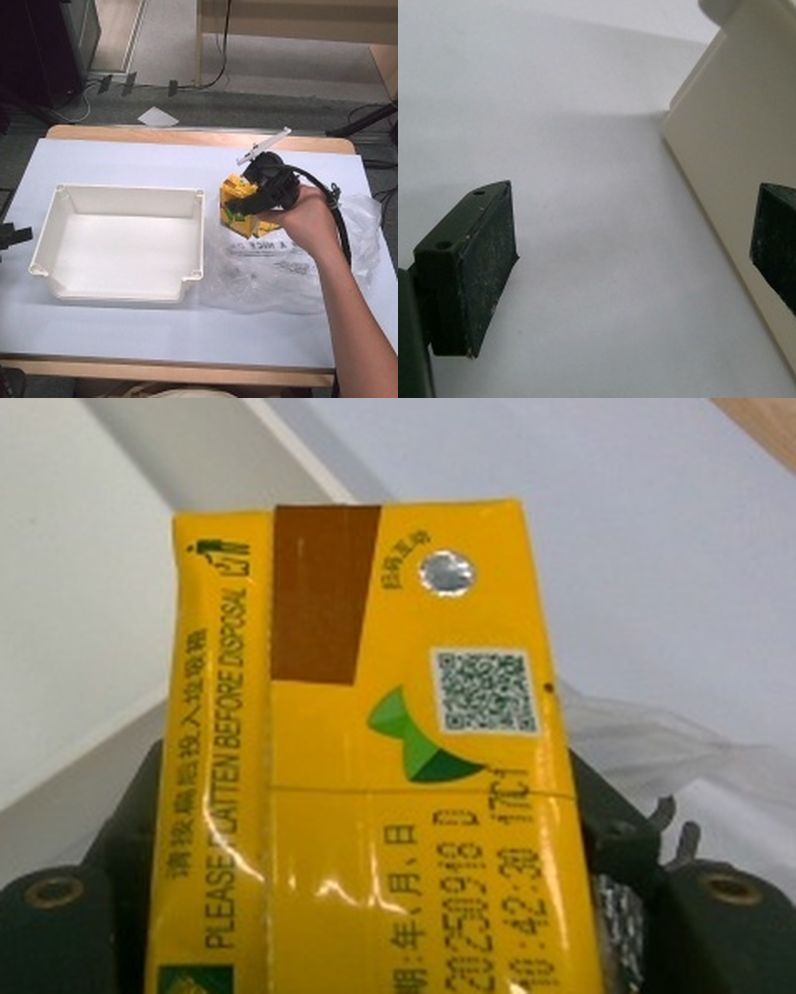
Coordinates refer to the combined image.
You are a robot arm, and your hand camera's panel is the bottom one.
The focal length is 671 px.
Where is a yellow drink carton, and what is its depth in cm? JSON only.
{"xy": [358, 835], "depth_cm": 7.2}
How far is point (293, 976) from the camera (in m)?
0.07
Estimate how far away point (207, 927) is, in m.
0.07
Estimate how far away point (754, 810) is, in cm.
22.5
